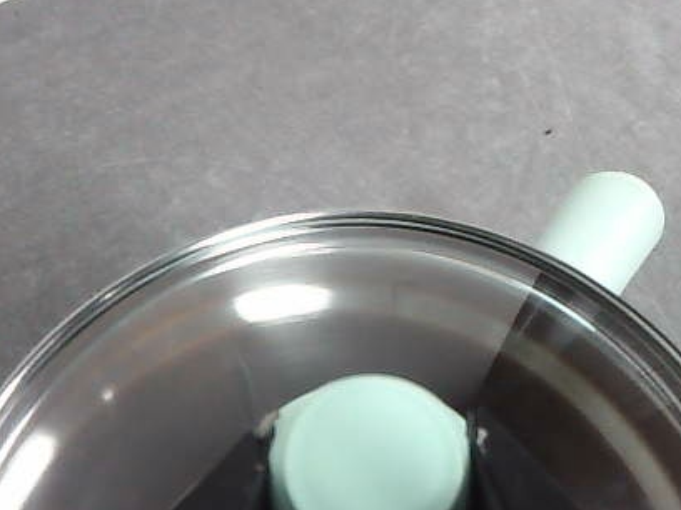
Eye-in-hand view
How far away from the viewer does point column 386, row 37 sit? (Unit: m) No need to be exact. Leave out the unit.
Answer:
0.48
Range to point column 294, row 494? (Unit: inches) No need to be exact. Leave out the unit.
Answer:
4
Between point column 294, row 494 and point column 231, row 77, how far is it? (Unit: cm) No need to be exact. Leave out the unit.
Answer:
37
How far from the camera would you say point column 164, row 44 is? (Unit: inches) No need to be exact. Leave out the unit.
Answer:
18
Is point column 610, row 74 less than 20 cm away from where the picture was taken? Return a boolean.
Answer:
false
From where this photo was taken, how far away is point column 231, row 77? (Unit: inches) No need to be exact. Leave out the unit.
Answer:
17
